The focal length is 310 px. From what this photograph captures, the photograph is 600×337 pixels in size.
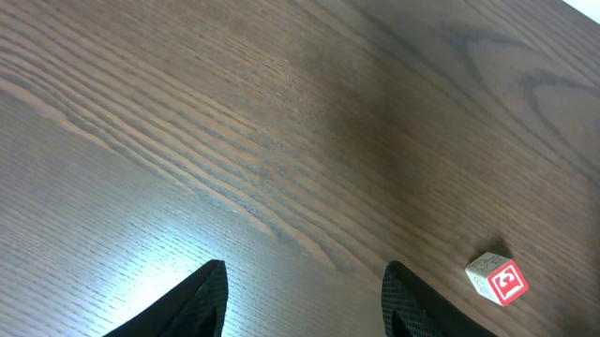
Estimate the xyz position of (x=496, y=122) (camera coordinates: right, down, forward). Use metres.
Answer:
(0.191, -0.046, 0.297)

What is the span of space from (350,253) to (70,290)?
0.235 meters

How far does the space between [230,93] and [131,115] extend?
0.085 m

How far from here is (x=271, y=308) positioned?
264 millimetres

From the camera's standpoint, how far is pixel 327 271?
10.67 inches

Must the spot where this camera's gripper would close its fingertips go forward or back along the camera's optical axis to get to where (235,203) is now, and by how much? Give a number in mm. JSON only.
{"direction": "forward", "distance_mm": 170}

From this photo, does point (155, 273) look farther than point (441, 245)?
No

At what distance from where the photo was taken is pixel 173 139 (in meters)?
0.261

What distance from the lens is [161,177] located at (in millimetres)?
259

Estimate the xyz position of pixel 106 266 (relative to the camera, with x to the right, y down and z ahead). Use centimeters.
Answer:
(-16.3, 8.1, 25.0)

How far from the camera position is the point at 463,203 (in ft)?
0.949

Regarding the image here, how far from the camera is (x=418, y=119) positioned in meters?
0.288

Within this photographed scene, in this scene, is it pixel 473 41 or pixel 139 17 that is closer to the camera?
pixel 139 17

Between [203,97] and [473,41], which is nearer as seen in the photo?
[203,97]

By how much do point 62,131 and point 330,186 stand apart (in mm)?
231

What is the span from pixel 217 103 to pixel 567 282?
379 mm

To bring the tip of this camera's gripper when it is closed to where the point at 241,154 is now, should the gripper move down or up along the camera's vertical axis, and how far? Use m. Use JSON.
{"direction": "up", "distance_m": 0.046}

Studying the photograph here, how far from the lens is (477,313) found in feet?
0.936

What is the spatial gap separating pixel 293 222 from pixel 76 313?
192 millimetres

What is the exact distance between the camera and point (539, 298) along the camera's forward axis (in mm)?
294

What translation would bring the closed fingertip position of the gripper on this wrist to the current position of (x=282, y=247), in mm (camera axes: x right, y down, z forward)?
(-17, 35, 172)

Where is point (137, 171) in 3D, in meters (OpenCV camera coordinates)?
(-0.140, 0.002, 0.257)

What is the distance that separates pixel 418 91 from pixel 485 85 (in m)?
0.071

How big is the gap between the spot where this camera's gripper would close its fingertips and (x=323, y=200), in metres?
0.180

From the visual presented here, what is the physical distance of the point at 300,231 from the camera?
0.886 feet
